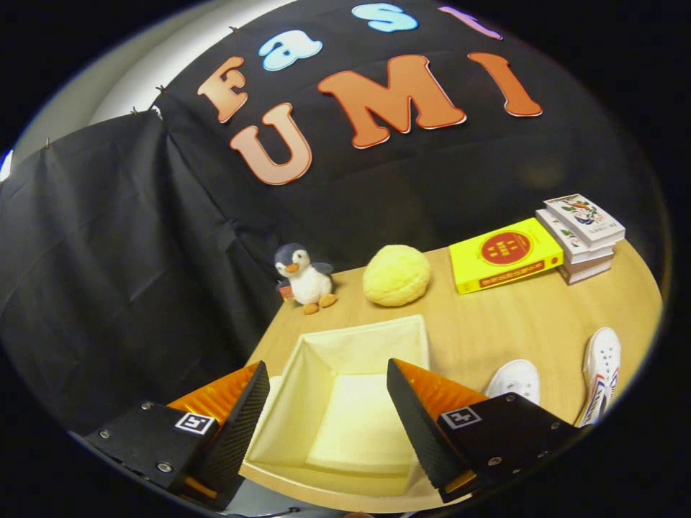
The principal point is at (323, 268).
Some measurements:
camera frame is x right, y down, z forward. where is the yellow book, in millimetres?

[425, -46, 398]

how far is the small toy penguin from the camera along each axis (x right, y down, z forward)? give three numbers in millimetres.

[-57, 19, 680]

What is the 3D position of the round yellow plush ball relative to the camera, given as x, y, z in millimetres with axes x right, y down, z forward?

[160, 9, 500]

